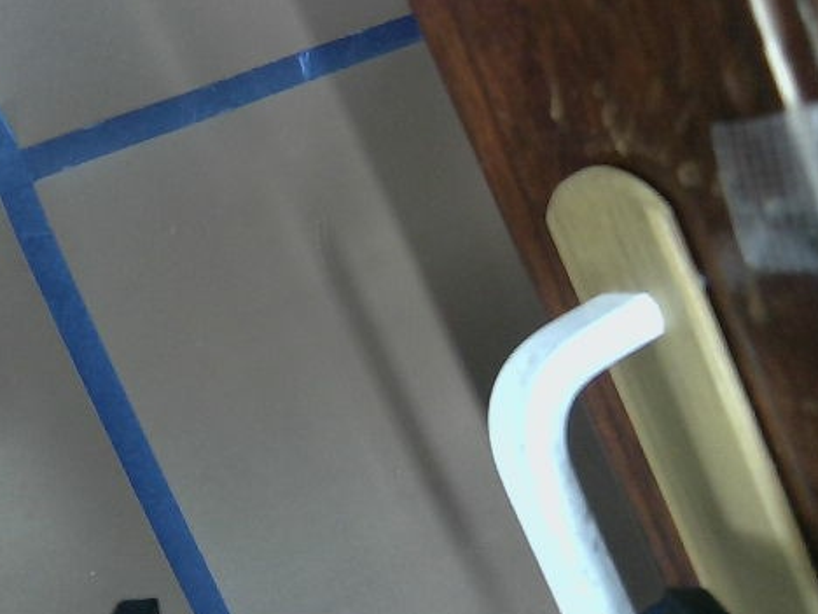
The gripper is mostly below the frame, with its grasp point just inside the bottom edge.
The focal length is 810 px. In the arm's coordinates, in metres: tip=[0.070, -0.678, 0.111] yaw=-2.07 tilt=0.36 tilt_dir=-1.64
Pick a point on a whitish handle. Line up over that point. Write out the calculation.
Whitish handle: at (554, 478)
Going straight down, the gripper lands at: (272, 510)
Gap right in the image ≈ 0.020 m
Gap up in the image ≈ 0.028 m
Image right, in the arm's axes = (cos(yaw), sin(yaw)) = (cos(-2.07), sin(-2.07)) = (-0.479, -0.878)
Image up, in the arm's axes = (-sin(yaw), cos(yaw)) = (0.878, -0.479)
Move = gap right × image right + gap up × image up = 0.020 × (-0.479, -0.878) + 0.028 × (0.878, -0.479) = (0.015, -0.031) m
Target = tip + move = (0.070, -0.678) + (0.015, -0.031) = (0.085, -0.709) m
Length of the move = √(0.015² + (-0.031)²) = 0.034 m
Lined up already (within 0.02 m)? 0.034 ≥ 0.02, so no
